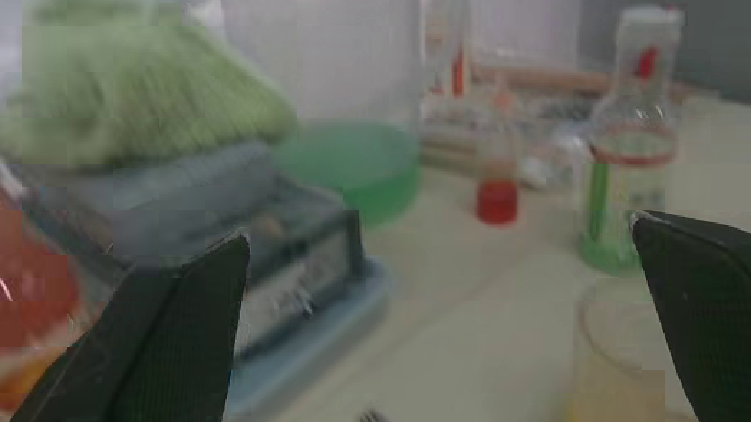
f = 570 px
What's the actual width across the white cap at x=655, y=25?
Best guess: 1.5 in.
